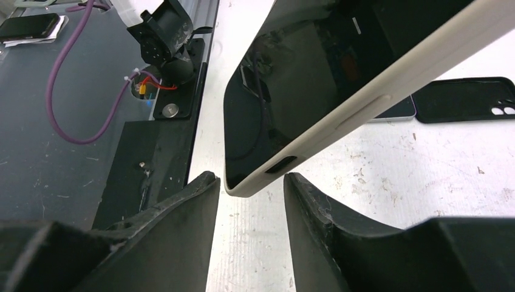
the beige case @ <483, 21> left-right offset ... 46 mm right
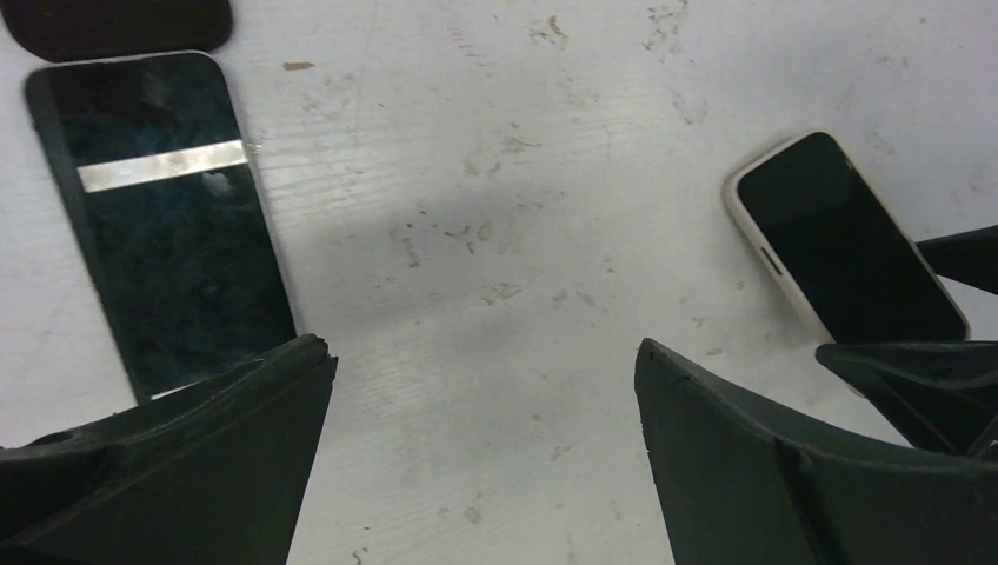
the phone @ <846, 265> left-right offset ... 206 mm right
